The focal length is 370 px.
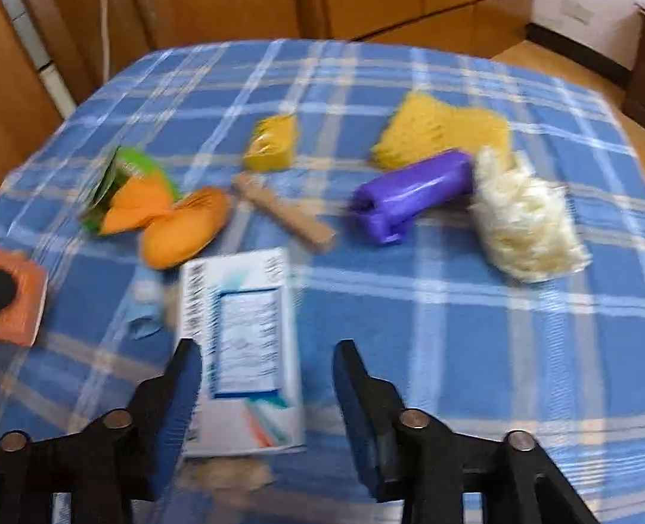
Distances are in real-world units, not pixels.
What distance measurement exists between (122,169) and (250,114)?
124 millimetres

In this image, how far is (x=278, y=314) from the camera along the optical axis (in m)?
0.15

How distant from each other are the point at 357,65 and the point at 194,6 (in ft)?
1.77

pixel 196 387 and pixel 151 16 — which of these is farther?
pixel 151 16

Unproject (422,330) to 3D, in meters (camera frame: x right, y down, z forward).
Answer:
(0.045, 0.030, 0.159)

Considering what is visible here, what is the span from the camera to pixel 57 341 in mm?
164

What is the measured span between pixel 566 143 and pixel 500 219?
0.15 m

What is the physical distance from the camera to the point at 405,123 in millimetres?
221

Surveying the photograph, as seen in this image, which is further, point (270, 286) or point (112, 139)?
point (112, 139)

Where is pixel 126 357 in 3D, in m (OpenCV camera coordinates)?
(-0.094, 0.048, 0.158)

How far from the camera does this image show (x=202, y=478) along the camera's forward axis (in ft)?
0.39

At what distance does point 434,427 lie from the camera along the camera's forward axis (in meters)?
0.07

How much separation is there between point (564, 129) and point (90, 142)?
0.41 m

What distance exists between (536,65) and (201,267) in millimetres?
1947

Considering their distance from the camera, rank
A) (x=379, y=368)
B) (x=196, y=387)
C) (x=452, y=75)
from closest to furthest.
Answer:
1. (x=196, y=387)
2. (x=379, y=368)
3. (x=452, y=75)

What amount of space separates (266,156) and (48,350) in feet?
0.57

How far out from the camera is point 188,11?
602 mm

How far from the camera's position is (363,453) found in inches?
3.00

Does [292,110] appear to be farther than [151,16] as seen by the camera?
No

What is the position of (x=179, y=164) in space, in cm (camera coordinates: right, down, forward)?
(-10.0, -7.0, 24.1)

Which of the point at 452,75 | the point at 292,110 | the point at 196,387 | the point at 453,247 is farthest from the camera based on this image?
the point at 452,75

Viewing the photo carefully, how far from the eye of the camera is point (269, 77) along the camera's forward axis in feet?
1.00

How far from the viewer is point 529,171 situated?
16.0 cm
